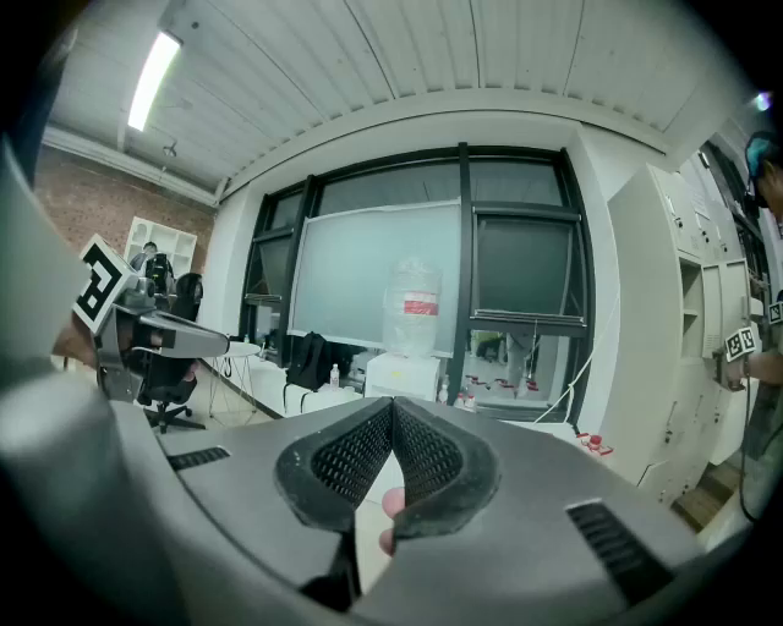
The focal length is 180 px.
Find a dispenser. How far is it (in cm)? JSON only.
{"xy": [405, 374], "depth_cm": 73.9}
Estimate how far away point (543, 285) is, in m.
1.140
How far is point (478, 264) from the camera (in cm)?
125.9
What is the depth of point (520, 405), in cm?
119.7
